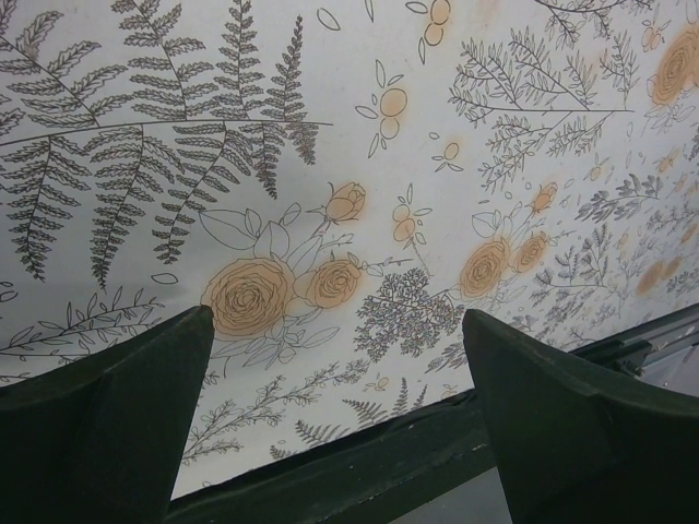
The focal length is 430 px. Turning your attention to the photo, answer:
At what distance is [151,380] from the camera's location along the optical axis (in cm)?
10.3

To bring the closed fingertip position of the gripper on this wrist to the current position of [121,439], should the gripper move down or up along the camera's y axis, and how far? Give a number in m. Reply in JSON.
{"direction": "down", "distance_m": 0.018}

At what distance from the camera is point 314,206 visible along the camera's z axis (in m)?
0.173

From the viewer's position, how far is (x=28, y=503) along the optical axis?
0.220 feet

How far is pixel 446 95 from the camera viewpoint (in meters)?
0.180

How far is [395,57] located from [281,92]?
0.157 feet

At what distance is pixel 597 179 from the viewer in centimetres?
27.4

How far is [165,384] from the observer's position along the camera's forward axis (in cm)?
11.1

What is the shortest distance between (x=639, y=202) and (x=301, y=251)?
0.282 metres

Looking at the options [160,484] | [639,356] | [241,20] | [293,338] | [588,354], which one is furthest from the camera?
[639,356]

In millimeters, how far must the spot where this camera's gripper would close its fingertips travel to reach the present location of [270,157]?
62

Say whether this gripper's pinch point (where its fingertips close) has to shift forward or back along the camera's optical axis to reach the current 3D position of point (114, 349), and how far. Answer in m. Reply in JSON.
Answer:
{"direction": "back", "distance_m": 0.048}

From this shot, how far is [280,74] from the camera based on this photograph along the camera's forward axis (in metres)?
0.142

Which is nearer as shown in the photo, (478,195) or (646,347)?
(478,195)

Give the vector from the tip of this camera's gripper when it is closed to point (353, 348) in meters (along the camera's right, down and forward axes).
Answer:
(0.008, 0.026, 0.079)

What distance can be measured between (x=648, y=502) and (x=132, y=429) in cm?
9.7

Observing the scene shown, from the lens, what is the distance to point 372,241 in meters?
0.199

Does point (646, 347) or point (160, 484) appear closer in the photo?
point (160, 484)

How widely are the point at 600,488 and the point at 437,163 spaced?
0.151m

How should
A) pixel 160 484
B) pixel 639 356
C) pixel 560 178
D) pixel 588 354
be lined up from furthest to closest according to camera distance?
pixel 639 356 > pixel 588 354 > pixel 560 178 > pixel 160 484

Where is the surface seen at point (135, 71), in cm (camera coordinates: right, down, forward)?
(-5.8, -5.5, 12.0)

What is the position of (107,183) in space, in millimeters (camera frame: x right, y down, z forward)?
(-72, -25, 131)

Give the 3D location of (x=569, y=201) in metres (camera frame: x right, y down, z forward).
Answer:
(0.145, -0.041, 0.269)

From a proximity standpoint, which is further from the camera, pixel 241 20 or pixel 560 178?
pixel 560 178

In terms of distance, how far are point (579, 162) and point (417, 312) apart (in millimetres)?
133

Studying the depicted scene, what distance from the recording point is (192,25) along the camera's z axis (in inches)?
4.82
